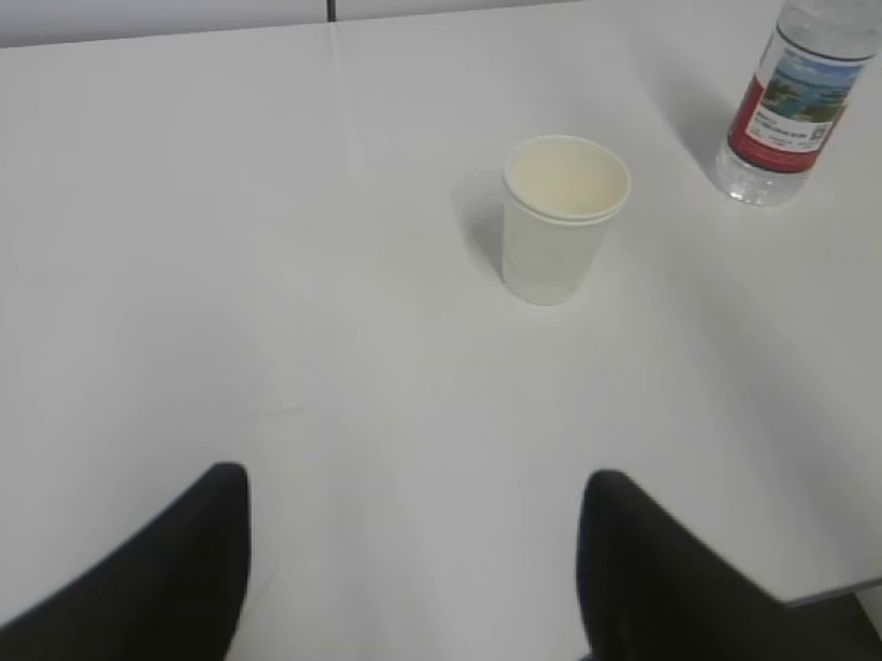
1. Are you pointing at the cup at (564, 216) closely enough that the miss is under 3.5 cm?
no
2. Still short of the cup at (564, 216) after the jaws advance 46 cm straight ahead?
no
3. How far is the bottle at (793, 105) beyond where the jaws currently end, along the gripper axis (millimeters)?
roughly 367 mm
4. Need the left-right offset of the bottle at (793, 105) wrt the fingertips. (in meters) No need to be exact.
right 0.23 m
